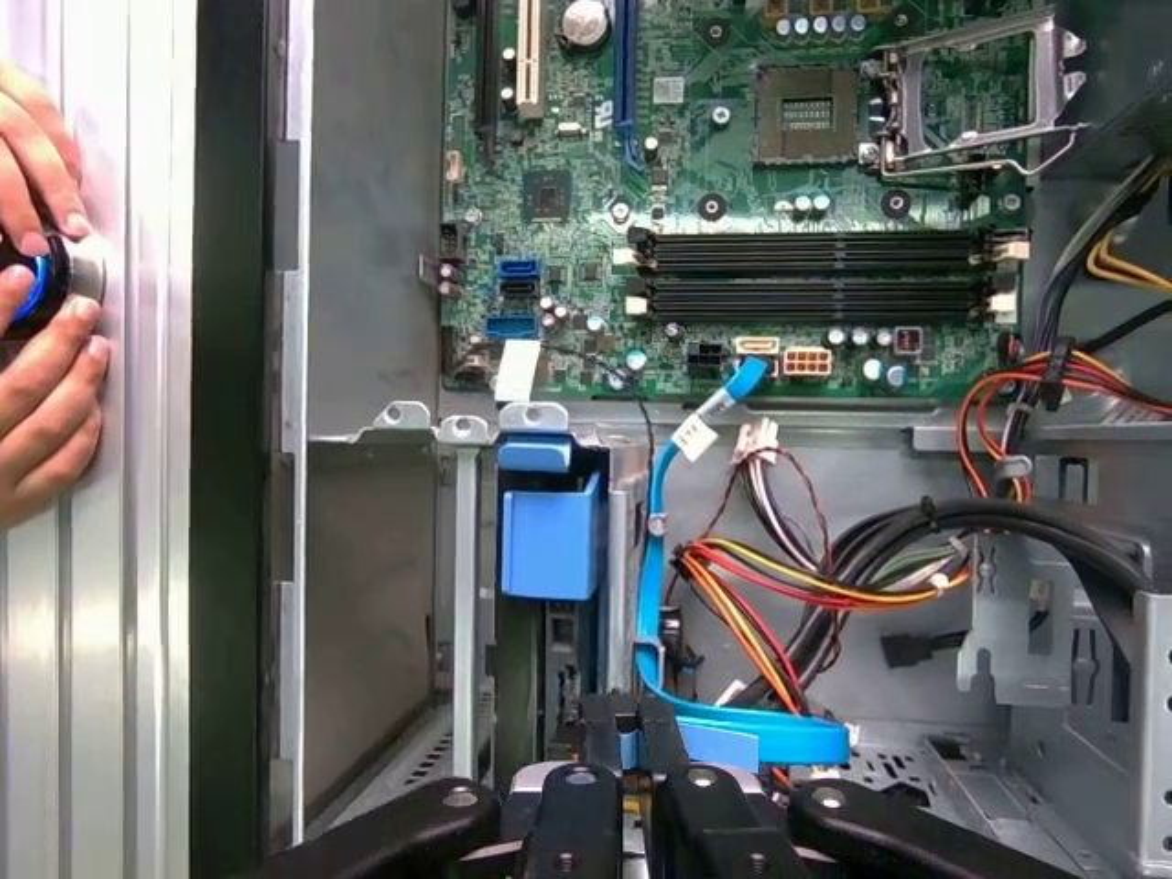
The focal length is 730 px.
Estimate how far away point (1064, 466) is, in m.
0.29
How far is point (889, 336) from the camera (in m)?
0.29
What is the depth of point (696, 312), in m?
0.30
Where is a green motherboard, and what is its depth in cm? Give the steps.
Pixel: (669, 123)
Edge pixels: (444, 200), (1026, 200)
Apparent size = 1026 - 444 = 582 px
Physical size ≈ 24.4 cm
Depth = focal length · physical size / apparent size = 730 · 24.4 / 582 = 30.6 cm
